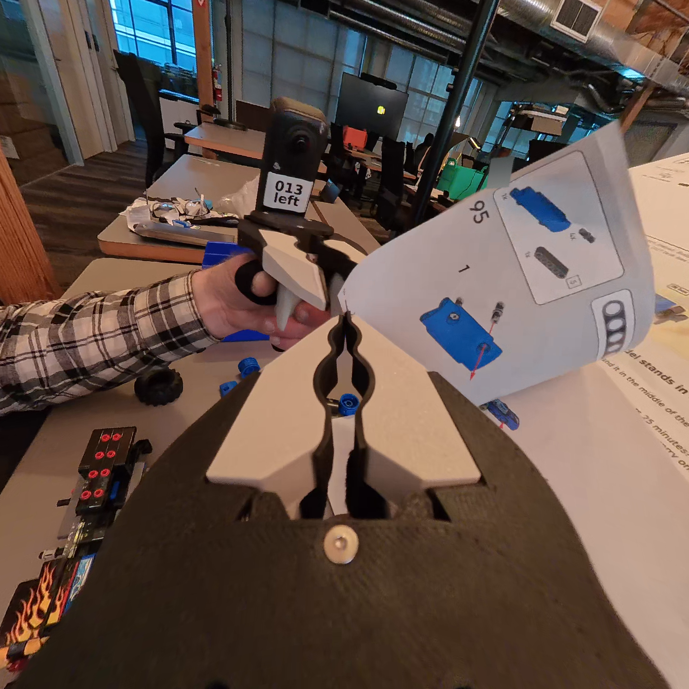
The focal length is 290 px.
The distance between the lens and the spot at pixel <173, 341> is 12.3 inches.
Between the spot at pixel <225, 404> and the spot at pixel <577, 223>, the one that comes first in depth is the spot at pixel <225, 404>.
The distance separating the spot at pixel <173, 341> and the spot at pixel <225, 404> is roughly 10.9 inches.
From the viewpoint of this photo, the spot at pixel <89, 54> is 137.1 inches away.
The camera sees the spot at pixel <156, 380> at a depth of 16.0 inches.
Measured in 3D, the distance from the spot at pixel <89, 54> to the spot at pixel <577, 223> is 226.8 inches.
The estimated depth of the spot at pixel <573, 301> from the camera is 4.8 inches.
